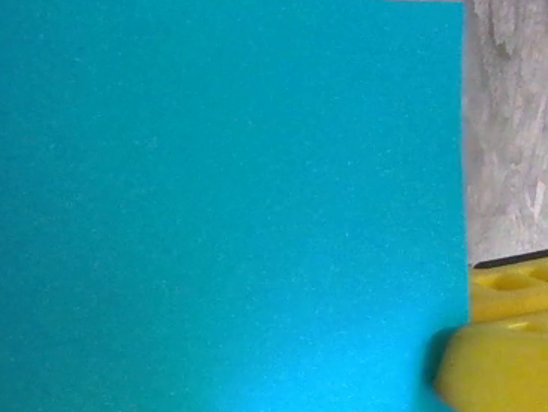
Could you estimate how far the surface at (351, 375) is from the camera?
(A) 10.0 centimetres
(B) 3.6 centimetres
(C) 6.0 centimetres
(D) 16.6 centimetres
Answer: (A) 10.0 centimetres
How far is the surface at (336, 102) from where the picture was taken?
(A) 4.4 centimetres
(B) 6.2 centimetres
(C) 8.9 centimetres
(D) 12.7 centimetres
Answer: (C) 8.9 centimetres
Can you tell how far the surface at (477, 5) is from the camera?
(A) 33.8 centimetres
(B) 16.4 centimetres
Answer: (B) 16.4 centimetres
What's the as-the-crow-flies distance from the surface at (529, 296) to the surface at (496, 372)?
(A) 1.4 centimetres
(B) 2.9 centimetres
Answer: (B) 2.9 centimetres
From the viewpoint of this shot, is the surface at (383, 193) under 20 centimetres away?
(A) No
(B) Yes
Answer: (B) Yes
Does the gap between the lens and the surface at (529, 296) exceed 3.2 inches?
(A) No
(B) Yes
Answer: (B) Yes
